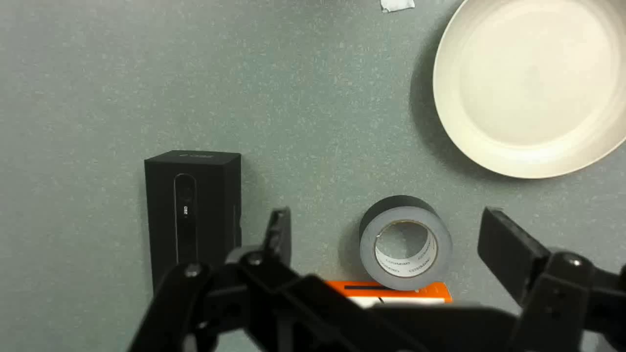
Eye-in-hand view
Kindly provide the distance between pixel <341, 96> and pixel <522, 202>. In cm, please. No need to be exact.
Roughly 29 cm
Find the distance between pixel <468, 331> and the camera. In cm, please. No need to be exact.
Roughly 9 cm
How far off is pixel <522, 202> from whoever took this picture (cm)? No need to be exact.
Roughly 49 cm
Not the pixel distance, the real one: how far is pixel <292, 311> from pixel <134, 300> (cm)? No need to be exact.
Roughly 60 cm
By how much does the camera's distance to pixel <341, 96> exceed its distance to pixel <292, 311> (cm)? No need to be exact.
Roughly 39 cm
